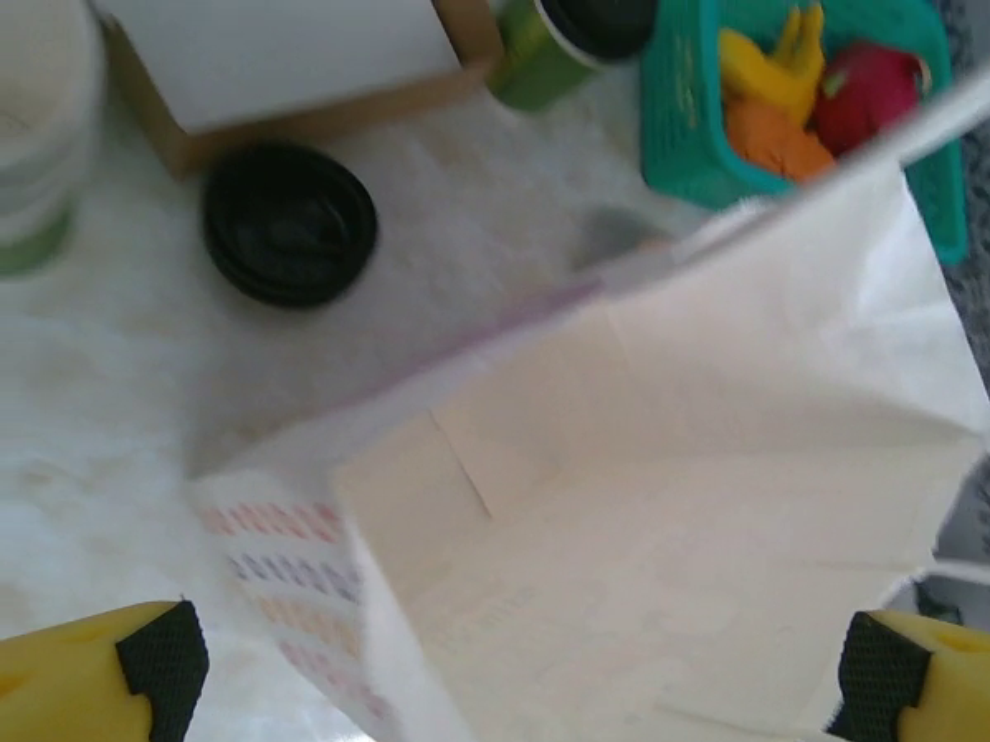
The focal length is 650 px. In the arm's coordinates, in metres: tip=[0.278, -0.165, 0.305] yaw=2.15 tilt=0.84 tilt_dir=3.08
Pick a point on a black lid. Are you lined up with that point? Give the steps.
Black lid: pixel (288, 218)
Where the gripper would land if lowered vertically: (209, 551)
Error right in the picture ~ 0.022 m
Error up in the picture ~ 0.180 m
Picture right, in the arm's axes = (cos(yaw), sin(yaw)) = (cos(2.15), sin(2.15)) = (-0.547, 0.837)
Picture up, in the arm's axes = (-sin(yaw), cos(yaw)) = (-0.837, -0.547)
Move = error right * picture right + error up * picture up = 0.022 * (-0.547, 0.837) + 0.180 * (-0.837, -0.547) = (-0.163, -0.080) m
Target = tip + move = (0.278, -0.165) + (-0.163, -0.080) = (0.115, -0.245) m
Length of the move = sqrt((-0.163)**2 + (-0.080)**2) = 0.182 m
Lined up (within 0.02 m)? 0.182 >= 0.02, so no
